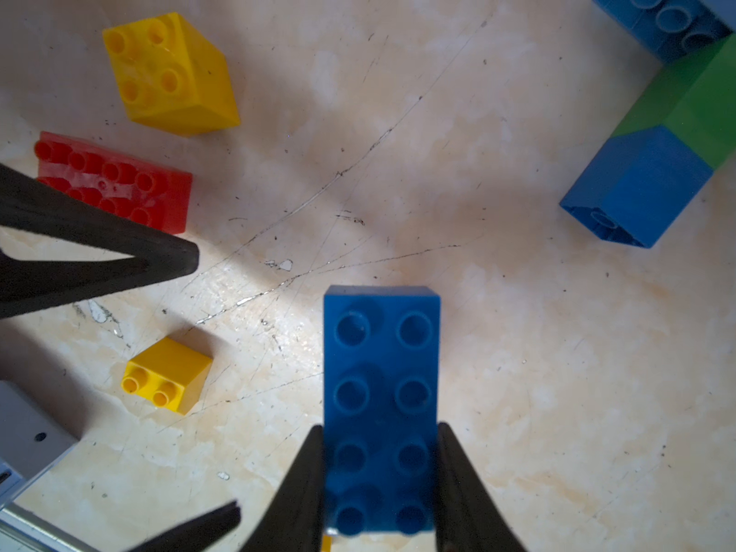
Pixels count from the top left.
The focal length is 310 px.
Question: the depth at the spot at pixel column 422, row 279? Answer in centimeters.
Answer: 17.5 cm.

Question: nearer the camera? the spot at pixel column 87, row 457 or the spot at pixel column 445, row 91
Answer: The spot at pixel column 445, row 91.

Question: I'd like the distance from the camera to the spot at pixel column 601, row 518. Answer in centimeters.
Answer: 20.6 cm.

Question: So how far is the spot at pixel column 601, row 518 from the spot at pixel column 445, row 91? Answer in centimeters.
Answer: 26.9 cm.

